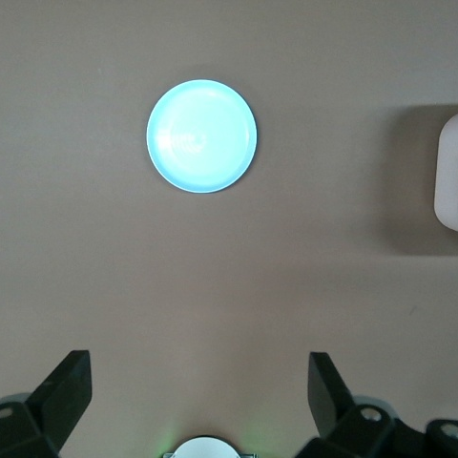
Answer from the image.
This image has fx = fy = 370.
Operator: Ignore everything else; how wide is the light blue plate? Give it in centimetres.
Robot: 18.7
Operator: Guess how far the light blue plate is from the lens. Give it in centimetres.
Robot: 63.4
